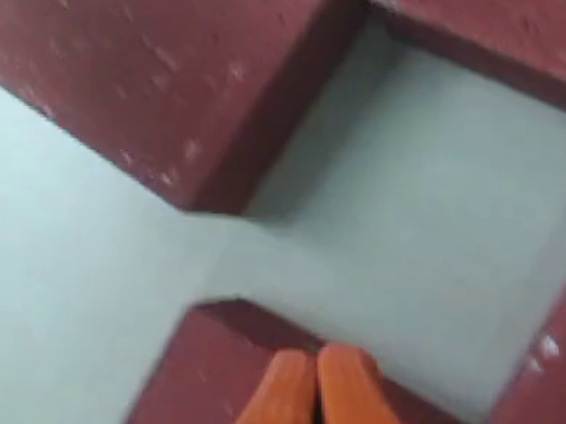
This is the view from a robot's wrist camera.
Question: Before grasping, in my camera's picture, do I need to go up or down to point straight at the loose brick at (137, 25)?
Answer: up

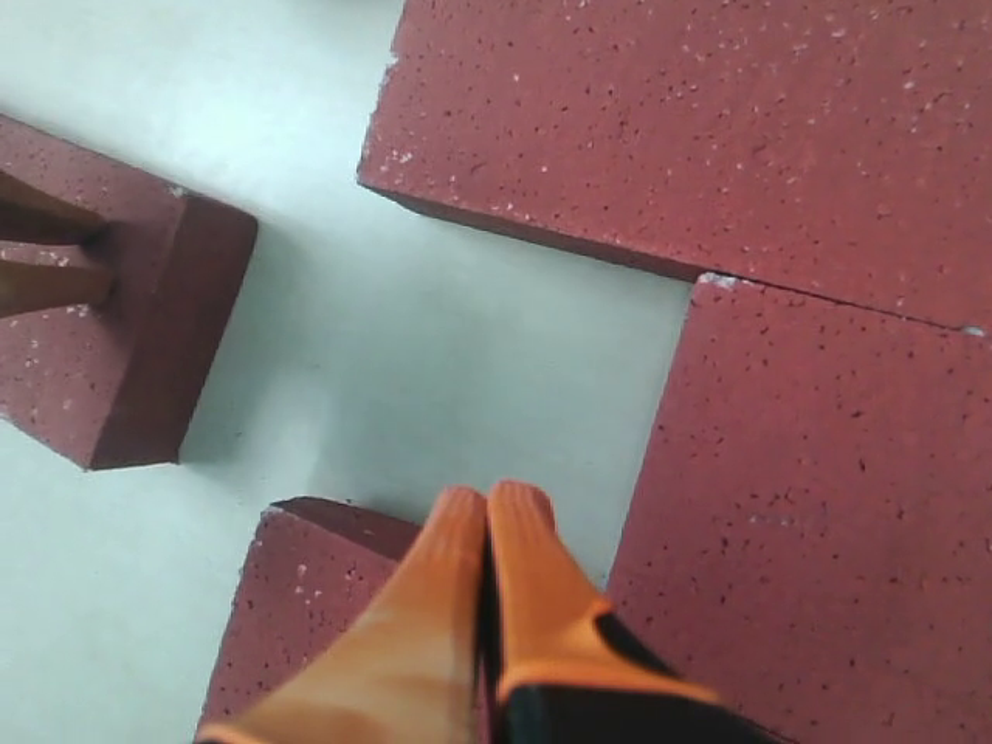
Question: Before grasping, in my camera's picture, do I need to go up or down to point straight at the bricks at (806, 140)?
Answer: up

